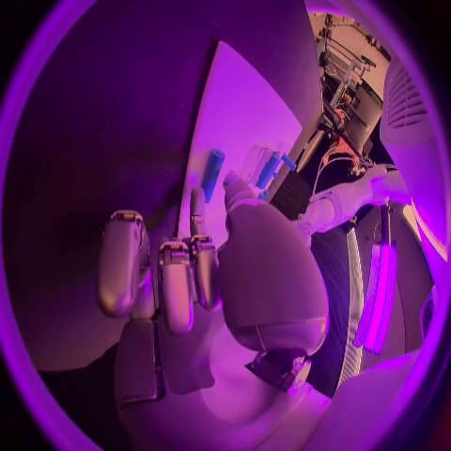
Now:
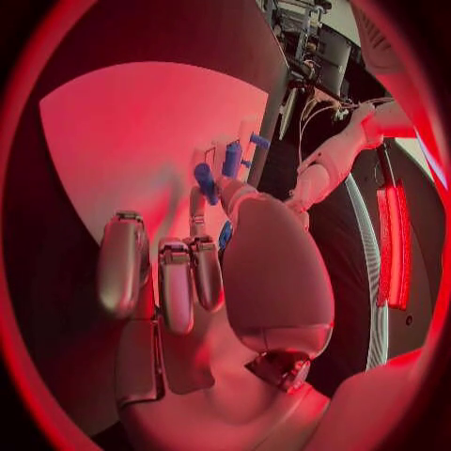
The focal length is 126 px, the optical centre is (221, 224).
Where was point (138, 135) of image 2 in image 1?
[240, 111]
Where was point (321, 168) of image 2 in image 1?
[330, 204]
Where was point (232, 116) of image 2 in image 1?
[278, 133]
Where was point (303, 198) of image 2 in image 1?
[309, 222]
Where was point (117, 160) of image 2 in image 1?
[226, 115]
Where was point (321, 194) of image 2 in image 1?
[325, 226]
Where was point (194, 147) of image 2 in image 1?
[255, 140]
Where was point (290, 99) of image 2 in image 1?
[315, 139]
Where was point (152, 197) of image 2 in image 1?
[225, 155]
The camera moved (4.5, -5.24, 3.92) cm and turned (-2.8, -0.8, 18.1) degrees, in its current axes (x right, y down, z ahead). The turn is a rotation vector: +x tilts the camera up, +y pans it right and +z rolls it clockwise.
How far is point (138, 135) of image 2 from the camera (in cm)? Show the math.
Match in image 1: (240, 111)
Lens distortion: too large to triangulate
Depth by eye ~ 6.5 cm
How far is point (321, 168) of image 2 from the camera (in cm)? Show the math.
Match in image 1: (330, 204)
Lens distortion: too large to triangulate
Depth by eye ~ 27.1 cm
